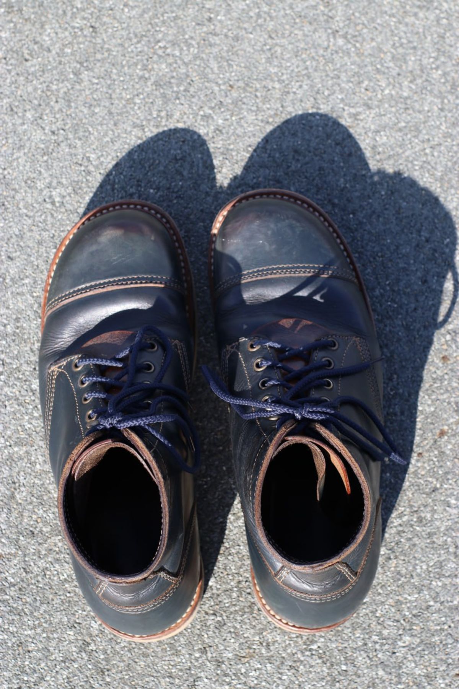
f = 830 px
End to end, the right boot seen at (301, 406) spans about 0.283 m.
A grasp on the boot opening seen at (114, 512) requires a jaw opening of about 0.061 m.
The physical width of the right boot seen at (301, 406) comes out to 0.098 m.
